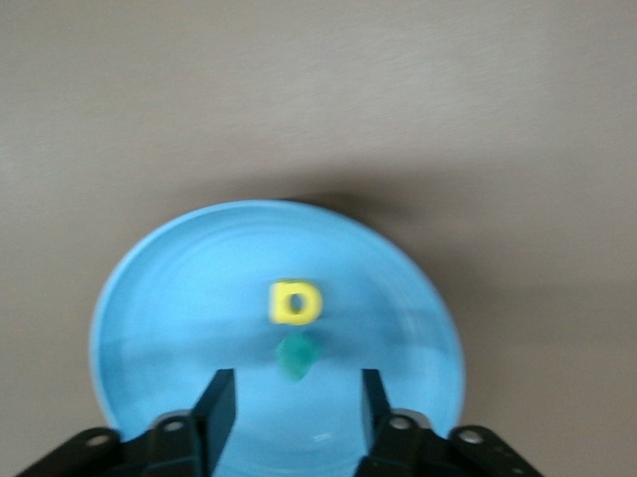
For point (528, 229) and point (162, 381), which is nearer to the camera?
point (528, 229)

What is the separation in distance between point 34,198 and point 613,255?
315 millimetres

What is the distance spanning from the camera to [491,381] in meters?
0.221

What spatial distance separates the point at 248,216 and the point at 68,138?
111mm

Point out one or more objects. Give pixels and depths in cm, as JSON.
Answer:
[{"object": "blue plate", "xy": [149, 299], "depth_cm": 21.2}]

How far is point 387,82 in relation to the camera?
0.186 m

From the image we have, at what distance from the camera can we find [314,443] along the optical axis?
23.2cm

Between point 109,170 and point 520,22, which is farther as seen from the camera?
point 109,170

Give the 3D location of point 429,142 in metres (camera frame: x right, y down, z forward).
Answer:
(0.054, -0.050, 0.191)

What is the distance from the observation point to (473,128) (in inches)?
7.38

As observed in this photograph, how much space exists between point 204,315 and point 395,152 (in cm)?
13.7

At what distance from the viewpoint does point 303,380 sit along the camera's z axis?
0.223m

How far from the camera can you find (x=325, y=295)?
20.8 cm

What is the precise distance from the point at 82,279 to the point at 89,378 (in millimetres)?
68

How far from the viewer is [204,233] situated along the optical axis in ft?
0.647

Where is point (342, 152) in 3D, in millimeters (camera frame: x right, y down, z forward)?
(11, -46, 196)

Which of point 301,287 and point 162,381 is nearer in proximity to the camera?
point 301,287

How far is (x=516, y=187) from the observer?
193mm
